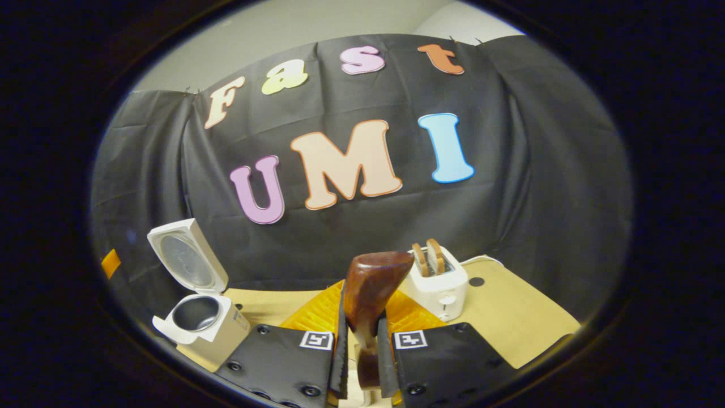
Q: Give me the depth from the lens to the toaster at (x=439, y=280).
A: 35 cm
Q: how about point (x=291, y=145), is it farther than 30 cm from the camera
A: Yes
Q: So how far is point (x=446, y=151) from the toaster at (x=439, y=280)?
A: 53 cm
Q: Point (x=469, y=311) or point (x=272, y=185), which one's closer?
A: Point (x=469, y=311)
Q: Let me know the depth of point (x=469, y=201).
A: 62 cm
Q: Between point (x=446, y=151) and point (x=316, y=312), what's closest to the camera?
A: Point (x=316, y=312)
